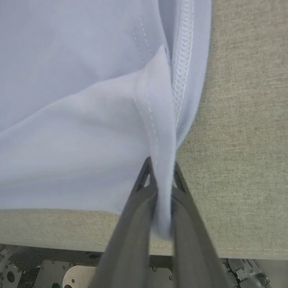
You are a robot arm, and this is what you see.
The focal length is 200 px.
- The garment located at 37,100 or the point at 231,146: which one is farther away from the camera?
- The garment located at 37,100.
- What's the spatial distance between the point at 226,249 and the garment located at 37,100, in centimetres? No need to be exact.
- 18 cm.
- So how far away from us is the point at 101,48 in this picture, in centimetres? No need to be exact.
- 13 cm.
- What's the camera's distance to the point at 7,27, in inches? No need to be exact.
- 6 in.
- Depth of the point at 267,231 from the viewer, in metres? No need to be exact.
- 0.12 m.
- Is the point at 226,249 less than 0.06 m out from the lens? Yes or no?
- No.
